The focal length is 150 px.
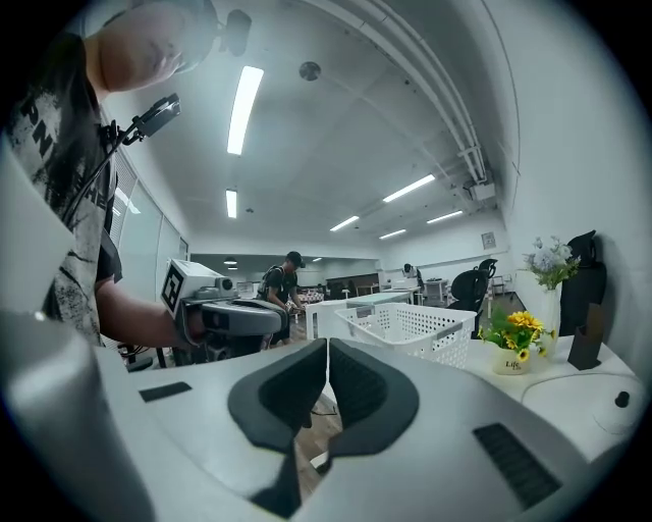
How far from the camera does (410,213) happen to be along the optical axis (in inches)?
212.69

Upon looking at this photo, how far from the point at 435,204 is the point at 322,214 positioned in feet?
13.59

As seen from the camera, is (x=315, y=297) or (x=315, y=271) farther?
(x=315, y=271)

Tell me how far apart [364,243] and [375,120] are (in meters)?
4.91

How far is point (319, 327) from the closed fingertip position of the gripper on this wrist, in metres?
0.58

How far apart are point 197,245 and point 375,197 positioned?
5.72m

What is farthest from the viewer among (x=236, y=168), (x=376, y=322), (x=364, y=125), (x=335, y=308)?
(x=236, y=168)

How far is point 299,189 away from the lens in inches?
158.53

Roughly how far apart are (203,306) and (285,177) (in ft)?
13.32

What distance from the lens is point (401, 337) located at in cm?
52.1

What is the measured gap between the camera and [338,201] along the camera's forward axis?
4.82 metres

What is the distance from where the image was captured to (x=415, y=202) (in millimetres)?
4573

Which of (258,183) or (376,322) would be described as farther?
(258,183)

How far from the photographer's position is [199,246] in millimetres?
3843

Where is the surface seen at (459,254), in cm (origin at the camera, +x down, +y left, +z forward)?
(-28.9, -487.8, 468.1)

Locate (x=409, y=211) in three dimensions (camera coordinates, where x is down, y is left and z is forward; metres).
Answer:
(-1.897, -3.038, 5.245)

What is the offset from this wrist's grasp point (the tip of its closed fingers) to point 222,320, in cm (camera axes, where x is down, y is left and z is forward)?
(1.6, 11.6, 4.8)

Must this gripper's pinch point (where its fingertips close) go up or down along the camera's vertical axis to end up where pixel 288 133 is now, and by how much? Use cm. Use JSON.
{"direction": "up", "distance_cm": 237.2}

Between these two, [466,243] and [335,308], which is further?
[466,243]

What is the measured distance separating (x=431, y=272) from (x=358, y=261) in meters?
3.12

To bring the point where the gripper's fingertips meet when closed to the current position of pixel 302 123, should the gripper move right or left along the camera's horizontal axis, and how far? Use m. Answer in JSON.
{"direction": "left", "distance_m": 0.433}

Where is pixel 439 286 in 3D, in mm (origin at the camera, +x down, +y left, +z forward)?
(961, -4321, 5181)

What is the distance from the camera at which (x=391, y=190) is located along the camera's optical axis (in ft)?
13.73

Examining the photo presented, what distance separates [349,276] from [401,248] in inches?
100.71

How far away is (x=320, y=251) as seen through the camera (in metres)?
5.86

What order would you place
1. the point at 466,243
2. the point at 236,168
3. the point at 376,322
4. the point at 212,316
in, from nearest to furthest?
the point at 212,316
the point at 376,322
the point at 236,168
the point at 466,243

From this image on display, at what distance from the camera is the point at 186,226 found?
10.957ft
